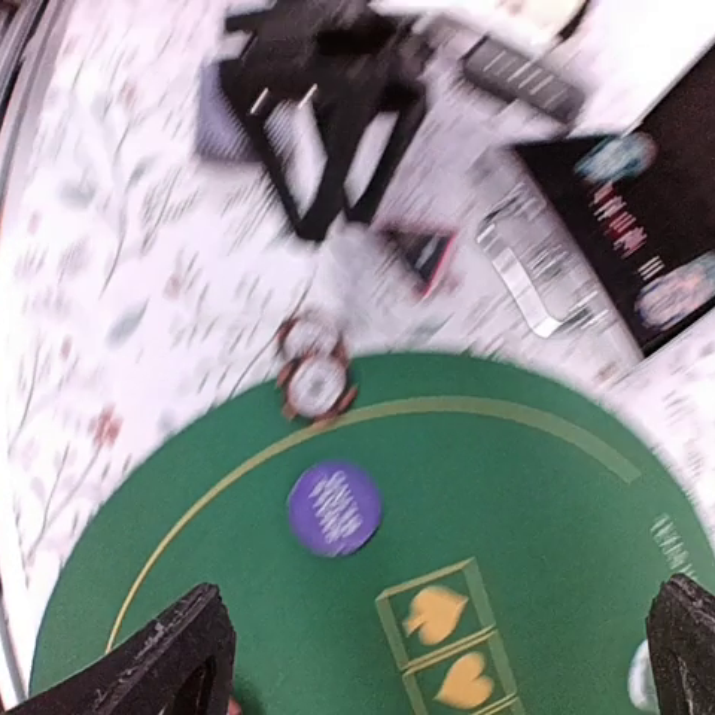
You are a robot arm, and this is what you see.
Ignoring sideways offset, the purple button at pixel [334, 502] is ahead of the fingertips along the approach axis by 5.0 in.
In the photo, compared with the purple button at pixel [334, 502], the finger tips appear lower.
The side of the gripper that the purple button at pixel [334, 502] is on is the left.
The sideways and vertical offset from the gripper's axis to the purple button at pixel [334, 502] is 2.0 in to the left and 3.3 in down.
